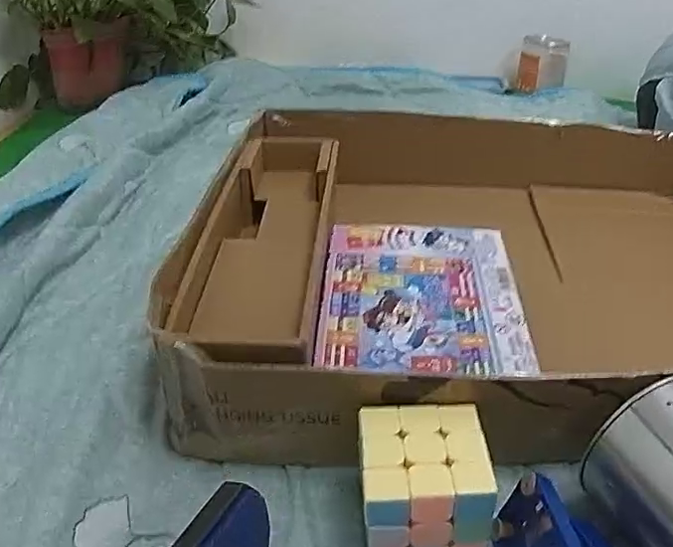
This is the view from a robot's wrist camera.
Input: How much larger is the depth of the surface at x=20, y=94 than that of the surface at x=71, y=305, in cm?
Output: 50.3 centimetres.
Input: How long would a straight line from the surface at x=71, y=305 to the surface at x=20, y=94 be, in cm?
Output: 71.8 centimetres.
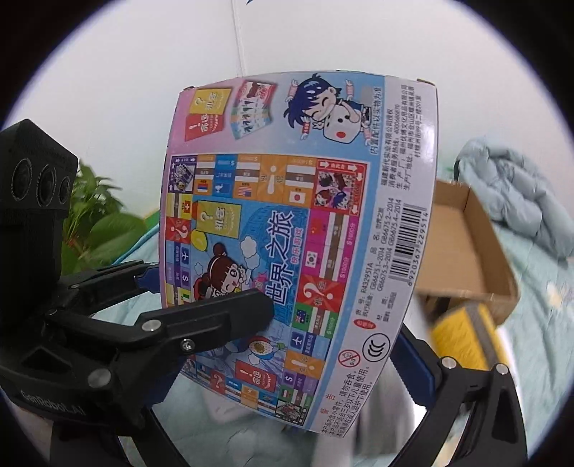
Input: How much larger is the depth of the surface at x=476, y=245 than that of the surface at x=387, y=78, in cm?
Output: 28.1 centimetres.
Input: How long would a straight line from the surface at x=422, y=351 to the surface at x=196, y=181 be, in cm?
Output: 13.1 centimetres.
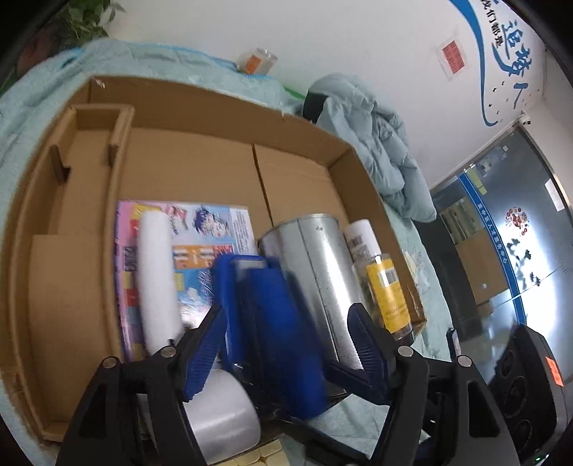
Input: How much larger is the depth of the surface at x=264, y=210 than that of the surface at x=318, y=378, in cm?
Output: 15.1 centimetres.
Input: How long would a straight line from the surface at x=108, y=268 to the surface at x=147, y=304 be, in cm?
Output: 4.0 centimetres.
